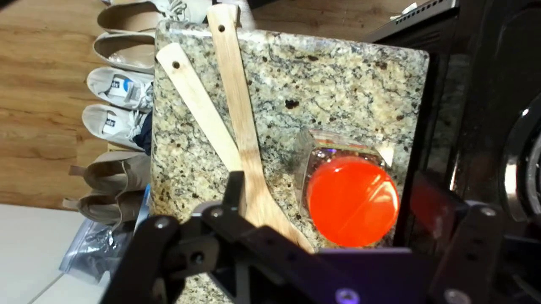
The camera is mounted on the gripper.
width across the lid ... 0.05 meters
